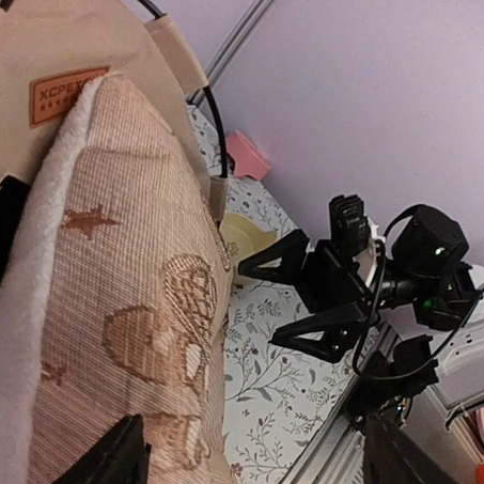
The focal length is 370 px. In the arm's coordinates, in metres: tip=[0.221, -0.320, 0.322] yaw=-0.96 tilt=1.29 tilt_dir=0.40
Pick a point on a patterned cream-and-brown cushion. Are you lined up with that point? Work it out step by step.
Patterned cream-and-brown cushion: pixel (133, 341)
Where the gripper would land if lowered vertically: (165, 463)
Gap right in the image ≈ -0.025 m
Gap up in the image ≈ 0.048 m
Image right, in the arm's axes = (cos(yaw), sin(yaw)) = (cos(-0.96), sin(-0.96)) = (0.574, -0.819)
Image up, in the arm's axes = (-sin(yaw), cos(yaw)) = (0.819, 0.574)
Move = gap right × image right + gap up × image up = -0.025 × (0.574, -0.819) + 0.048 × (0.819, 0.574) = (0.025, 0.048) m
Goal = tip + move = (0.221, -0.320) + (0.025, 0.048) = (0.246, -0.272) m
Length of the move = √(0.025² + 0.048²) = 0.054 m
Lined up (within 0.02 m)? 0.054 ≥ 0.02, so no
